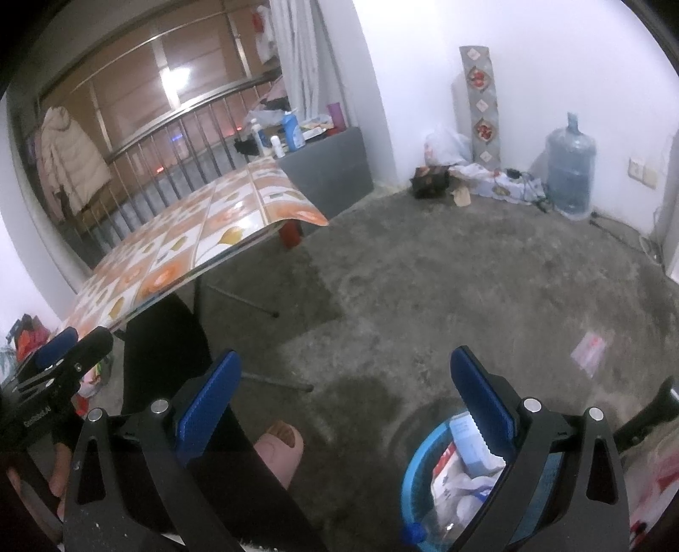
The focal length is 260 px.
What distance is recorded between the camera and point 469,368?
8.8cm

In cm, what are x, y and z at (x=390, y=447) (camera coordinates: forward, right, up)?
(42.1, 7.8, -30.8)

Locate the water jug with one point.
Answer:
(571, 164)

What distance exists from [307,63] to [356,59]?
30.5 centimetres

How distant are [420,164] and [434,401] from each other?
48.51 inches

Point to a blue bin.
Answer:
(414, 471)

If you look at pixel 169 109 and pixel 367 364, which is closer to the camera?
pixel 367 364

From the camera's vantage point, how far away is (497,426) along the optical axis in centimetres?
6.3

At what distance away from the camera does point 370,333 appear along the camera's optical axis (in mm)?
647

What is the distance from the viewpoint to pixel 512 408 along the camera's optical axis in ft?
0.203

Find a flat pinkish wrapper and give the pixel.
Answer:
(588, 348)

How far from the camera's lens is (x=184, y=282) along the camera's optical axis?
21.1 cm

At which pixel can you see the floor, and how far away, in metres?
(425, 276), 0.756 metres

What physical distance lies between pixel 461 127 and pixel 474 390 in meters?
1.647

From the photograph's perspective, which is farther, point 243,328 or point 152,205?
point 152,205

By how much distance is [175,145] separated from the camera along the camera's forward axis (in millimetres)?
1875

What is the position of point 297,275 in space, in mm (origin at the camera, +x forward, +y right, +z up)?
(925, -185, 29)

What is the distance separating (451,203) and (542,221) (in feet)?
1.366

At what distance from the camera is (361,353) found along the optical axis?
608 millimetres

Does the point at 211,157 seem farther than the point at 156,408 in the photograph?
Yes

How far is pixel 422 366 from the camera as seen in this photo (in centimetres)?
53.9
